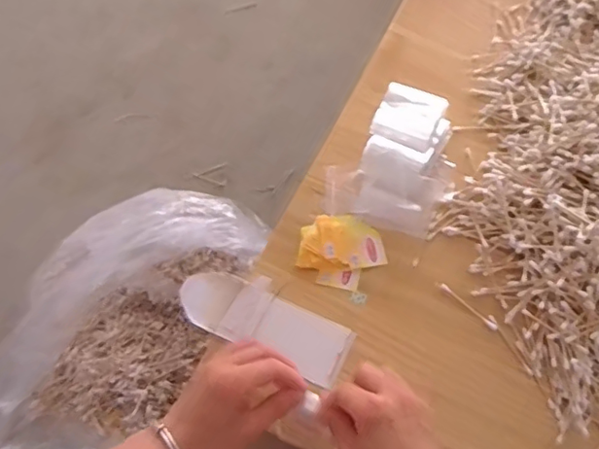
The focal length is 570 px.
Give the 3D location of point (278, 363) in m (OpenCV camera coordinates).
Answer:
(-0.016, 0.111, 0.448)

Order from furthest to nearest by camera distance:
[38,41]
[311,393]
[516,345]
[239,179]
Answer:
[38,41]
[239,179]
[516,345]
[311,393]

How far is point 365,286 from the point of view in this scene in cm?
56.3

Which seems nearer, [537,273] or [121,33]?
[537,273]

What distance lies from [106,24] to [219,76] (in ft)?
0.952

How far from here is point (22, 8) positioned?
4.162ft

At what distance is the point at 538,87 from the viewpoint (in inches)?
24.45

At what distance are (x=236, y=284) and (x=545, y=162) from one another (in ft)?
1.106

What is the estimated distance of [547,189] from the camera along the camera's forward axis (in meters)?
0.555

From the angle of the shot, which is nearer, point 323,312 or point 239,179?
point 323,312

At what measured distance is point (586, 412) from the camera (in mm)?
489

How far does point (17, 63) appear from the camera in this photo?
1283mm

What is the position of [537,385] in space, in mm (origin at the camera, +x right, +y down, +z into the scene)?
(223, 151, 510)

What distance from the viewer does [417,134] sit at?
0.600 meters

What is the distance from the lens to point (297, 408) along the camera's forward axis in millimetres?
461

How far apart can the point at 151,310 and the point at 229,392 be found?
0.544m

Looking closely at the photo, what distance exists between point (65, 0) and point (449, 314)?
1.151 metres

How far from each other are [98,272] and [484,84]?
619 mm

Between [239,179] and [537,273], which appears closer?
[537,273]

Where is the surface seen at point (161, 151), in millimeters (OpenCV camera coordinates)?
(-275, -147, 1172)

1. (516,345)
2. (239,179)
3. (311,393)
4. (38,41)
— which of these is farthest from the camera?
(38,41)

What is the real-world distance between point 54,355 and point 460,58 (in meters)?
0.735

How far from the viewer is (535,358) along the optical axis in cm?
52.0
